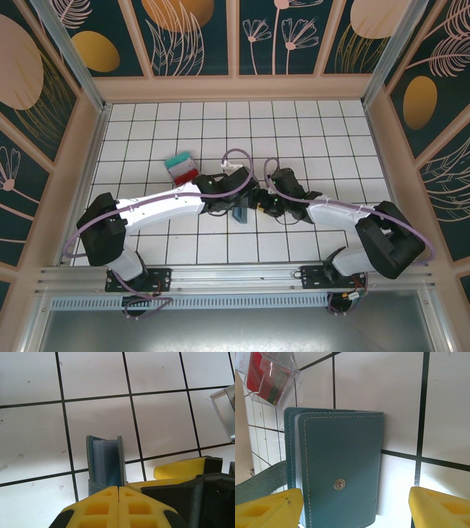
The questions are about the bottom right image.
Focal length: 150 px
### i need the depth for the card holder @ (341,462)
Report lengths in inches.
4.2

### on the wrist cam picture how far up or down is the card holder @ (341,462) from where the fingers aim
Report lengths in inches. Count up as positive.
0.4

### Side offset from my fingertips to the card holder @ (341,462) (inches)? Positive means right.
-0.4

